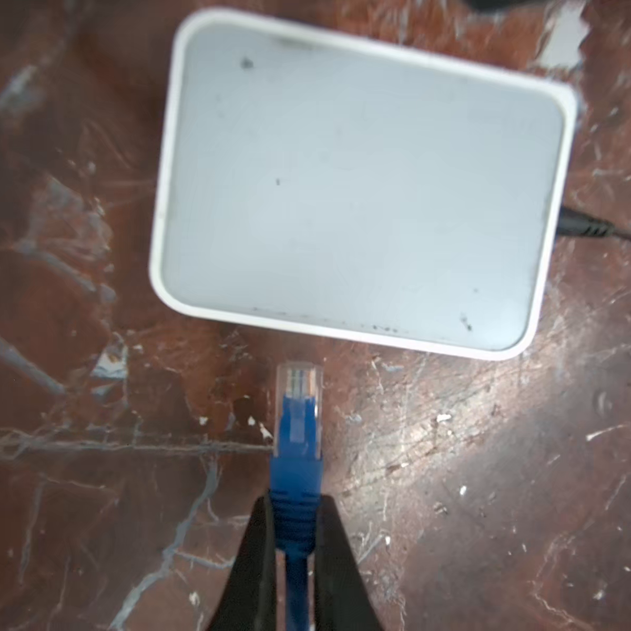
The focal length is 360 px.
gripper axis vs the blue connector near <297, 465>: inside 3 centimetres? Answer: Yep.
